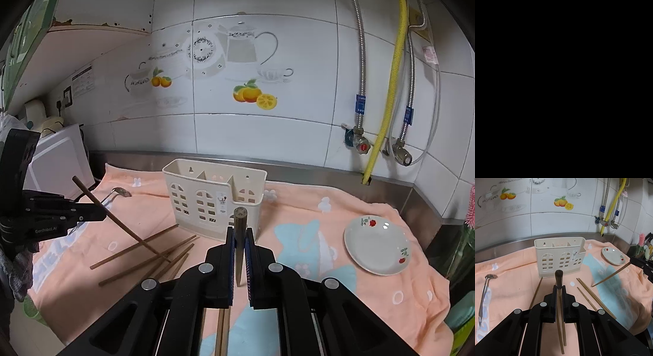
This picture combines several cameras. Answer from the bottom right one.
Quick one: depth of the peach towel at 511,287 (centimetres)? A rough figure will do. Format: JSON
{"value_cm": 27}
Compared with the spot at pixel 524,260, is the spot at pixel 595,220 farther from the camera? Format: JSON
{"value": true}
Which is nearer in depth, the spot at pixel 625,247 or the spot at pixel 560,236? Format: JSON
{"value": "spot at pixel 560,236"}
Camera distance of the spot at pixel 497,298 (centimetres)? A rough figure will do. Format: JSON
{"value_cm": 22}
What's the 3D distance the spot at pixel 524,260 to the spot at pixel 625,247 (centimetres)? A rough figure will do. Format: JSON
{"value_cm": 70}
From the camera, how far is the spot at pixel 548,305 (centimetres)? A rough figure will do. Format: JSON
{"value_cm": 7}
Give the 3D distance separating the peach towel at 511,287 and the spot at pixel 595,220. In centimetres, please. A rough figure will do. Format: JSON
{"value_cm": 56}
